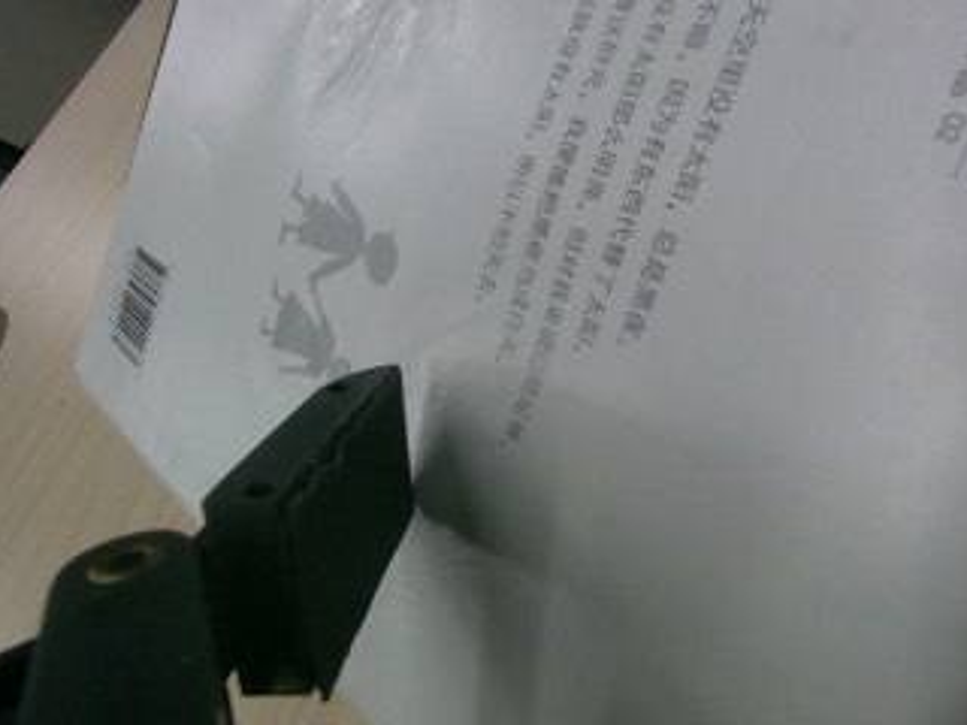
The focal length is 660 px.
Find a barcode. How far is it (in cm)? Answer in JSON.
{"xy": [137, 306], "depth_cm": 15.3}
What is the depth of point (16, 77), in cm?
130.3
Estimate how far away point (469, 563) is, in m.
0.09
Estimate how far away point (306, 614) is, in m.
0.06
